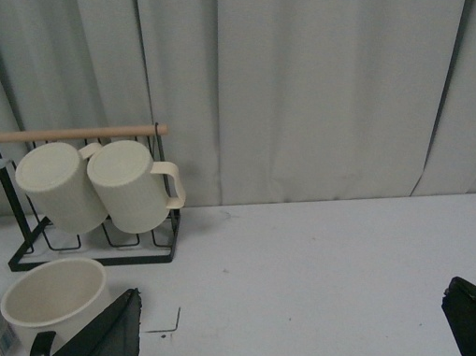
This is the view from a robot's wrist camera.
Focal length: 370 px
fingertips → the cup at 63,293 (cm) ... 37.6
